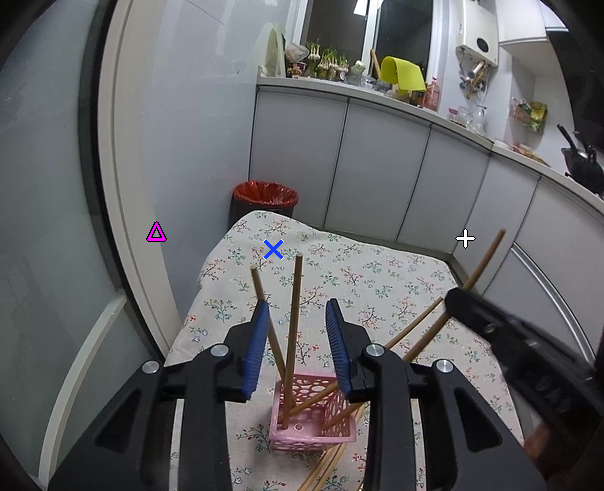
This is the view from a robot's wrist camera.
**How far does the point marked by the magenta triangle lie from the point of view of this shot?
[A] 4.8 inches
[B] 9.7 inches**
[B] 9.7 inches

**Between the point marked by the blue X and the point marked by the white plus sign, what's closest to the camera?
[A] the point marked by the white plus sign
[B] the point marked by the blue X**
[B] the point marked by the blue X

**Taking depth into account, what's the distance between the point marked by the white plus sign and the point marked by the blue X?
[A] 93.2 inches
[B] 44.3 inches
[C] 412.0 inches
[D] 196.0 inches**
[B] 44.3 inches

